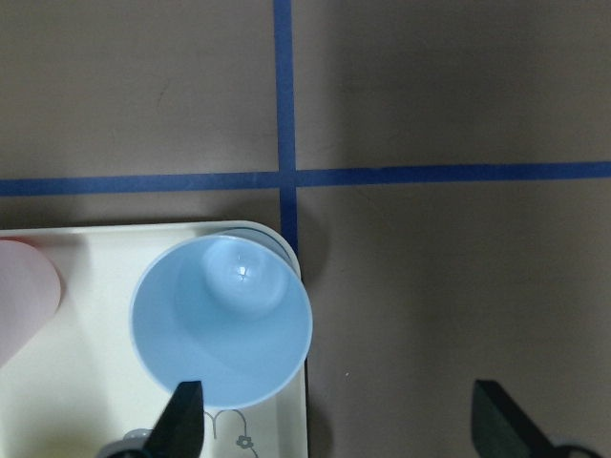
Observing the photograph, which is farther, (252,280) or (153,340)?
(252,280)

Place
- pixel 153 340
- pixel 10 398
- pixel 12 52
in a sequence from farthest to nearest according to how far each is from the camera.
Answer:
pixel 10 398 > pixel 12 52 > pixel 153 340

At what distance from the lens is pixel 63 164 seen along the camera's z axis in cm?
25.6

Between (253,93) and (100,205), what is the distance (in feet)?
0.365

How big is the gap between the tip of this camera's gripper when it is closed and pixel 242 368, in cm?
7.7

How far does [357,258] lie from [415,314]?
0.052 metres

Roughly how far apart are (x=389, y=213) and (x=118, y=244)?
0.533 feet

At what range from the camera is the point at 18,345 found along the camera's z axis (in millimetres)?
219

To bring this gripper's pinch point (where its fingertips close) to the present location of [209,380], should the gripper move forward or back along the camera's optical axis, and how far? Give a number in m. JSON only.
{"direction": "forward", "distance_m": 0.052}

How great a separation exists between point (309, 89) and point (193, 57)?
6.7 cm

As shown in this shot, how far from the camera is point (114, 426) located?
283mm

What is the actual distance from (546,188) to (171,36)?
23.4 cm

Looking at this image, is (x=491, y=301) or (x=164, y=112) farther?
(x=491, y=301)

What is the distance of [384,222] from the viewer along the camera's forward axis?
266mm

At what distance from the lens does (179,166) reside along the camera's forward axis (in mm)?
258

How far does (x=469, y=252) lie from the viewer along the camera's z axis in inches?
10.64

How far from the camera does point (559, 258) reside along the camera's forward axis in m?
0.272

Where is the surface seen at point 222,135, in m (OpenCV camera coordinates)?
(-0.049, -0.055, 0.256)

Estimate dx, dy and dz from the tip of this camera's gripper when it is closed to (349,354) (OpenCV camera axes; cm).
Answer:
(1.4, 2.1, 12.0)

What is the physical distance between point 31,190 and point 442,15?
25.6 cm

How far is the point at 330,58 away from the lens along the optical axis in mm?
250

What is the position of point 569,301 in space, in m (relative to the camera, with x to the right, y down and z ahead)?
(0.164, 0.044, 0.277)

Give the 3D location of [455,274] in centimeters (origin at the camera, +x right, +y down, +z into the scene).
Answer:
(9.1, 2.7, 27.2)

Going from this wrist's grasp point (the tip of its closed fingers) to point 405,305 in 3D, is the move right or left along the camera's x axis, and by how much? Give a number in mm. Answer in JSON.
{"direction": "right", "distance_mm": 48}

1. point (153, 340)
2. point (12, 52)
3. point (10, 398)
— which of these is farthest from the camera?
point (10, 398)

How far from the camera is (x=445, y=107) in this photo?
0.839 ft
